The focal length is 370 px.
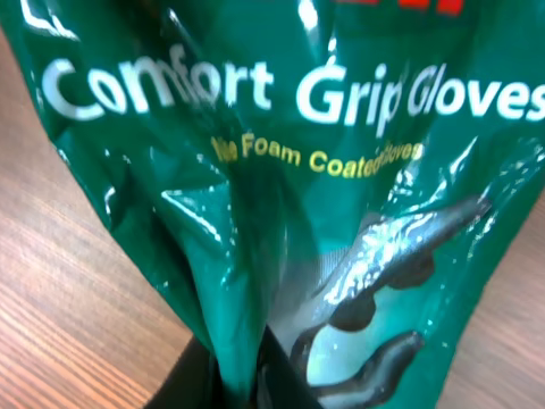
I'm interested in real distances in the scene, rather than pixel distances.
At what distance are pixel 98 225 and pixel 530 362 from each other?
22.5 centimetres

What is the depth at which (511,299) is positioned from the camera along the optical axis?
7.06 inches

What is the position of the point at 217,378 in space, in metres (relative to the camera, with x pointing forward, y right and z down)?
(0.072, -0.011, 0.034)

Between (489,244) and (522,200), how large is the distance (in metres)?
0.023

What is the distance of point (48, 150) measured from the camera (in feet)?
0.636

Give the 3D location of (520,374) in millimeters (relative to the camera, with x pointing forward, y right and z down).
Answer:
(184, 115, 79)

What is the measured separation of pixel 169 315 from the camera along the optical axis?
0.654 ft

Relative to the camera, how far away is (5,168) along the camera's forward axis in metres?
0.199

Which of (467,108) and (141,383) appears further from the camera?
(141,383)

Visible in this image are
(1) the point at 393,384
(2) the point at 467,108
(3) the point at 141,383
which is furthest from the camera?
(3) the point at 141,383

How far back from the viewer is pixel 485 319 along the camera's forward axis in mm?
182

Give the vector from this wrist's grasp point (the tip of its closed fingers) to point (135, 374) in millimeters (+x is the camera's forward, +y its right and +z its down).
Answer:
(112, -70, 64)

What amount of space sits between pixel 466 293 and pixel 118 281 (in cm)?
17.5

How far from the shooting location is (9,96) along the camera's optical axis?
0.634 ft

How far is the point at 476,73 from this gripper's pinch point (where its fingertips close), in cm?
14.1

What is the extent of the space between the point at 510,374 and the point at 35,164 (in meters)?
0.267

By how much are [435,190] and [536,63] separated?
0.202ft

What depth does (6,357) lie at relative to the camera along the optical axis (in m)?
0.217

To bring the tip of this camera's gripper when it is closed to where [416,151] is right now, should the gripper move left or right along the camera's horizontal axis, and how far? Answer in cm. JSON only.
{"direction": "right", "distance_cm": 6.9}

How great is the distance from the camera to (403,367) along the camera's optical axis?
177 mm

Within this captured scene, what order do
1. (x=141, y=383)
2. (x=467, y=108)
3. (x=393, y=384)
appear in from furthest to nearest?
(x=141, y=383) > (x=393, y=384) > (x=467, y=108)

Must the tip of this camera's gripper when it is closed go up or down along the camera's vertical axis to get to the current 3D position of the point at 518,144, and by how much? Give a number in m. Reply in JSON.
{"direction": "up", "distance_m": 0.059}

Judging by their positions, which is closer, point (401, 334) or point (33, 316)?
point (401, 334)

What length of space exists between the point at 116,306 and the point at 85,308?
0.020m

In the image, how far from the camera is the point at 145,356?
204 mm

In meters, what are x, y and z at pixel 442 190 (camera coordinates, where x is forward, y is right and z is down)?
(0.161, 0.070, -0.006)
